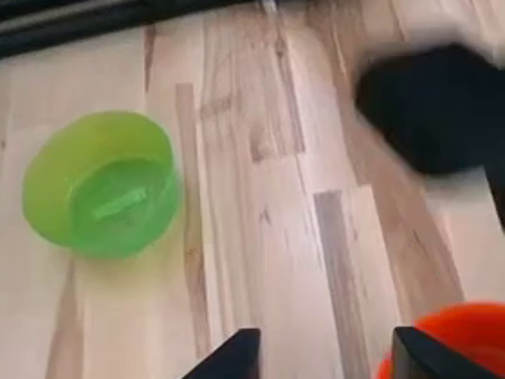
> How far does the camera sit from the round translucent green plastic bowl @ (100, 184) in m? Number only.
0.479
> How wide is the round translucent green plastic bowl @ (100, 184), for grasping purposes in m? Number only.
0.120
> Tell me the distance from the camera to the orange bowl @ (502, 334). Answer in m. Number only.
0.321
